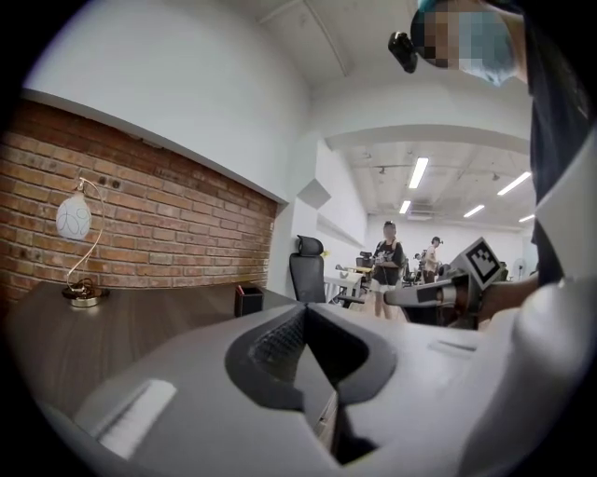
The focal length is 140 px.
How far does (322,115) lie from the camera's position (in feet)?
4.070

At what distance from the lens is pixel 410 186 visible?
9.356 ft

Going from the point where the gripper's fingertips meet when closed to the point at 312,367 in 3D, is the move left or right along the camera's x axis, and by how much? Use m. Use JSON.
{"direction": "right", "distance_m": 0.025}

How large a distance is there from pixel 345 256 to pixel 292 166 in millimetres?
2919

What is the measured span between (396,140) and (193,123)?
1569 mm

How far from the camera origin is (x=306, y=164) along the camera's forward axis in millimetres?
1111

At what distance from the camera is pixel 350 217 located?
9.717 feet

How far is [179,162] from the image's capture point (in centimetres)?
54.6

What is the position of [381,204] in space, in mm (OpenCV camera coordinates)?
(2834, -1120, 4393)

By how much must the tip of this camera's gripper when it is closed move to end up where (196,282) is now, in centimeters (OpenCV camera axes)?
(-59.5, 20.8, 56.3)

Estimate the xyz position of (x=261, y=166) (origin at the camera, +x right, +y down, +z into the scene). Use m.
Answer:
(-0.256, -0.475, 0.869)

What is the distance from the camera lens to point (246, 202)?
3.128 feet

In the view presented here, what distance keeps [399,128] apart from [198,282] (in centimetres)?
188.0

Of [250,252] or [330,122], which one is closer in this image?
[250,252]

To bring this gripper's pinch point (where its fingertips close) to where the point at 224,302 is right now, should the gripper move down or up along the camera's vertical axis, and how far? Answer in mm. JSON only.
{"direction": "down", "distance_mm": 255}

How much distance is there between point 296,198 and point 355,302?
1.031 m

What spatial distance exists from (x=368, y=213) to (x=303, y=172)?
14.969 feet

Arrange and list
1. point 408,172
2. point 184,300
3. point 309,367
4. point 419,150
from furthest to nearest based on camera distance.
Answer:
point 408,172 > point 419,150 > point 184,300 > point 309,367

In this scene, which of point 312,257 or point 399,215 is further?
point 399,215

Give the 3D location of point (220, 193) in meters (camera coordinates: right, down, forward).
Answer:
(-0.488, -0.269, 0.780)

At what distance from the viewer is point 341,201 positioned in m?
2.458

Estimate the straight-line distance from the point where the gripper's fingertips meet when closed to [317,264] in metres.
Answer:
1.159

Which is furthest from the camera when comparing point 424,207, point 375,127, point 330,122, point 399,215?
point 399,215

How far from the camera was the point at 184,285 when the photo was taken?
0.611m

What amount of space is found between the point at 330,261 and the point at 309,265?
1.640 meters

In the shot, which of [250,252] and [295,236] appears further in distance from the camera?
[295,236]

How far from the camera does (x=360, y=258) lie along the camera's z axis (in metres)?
3.800
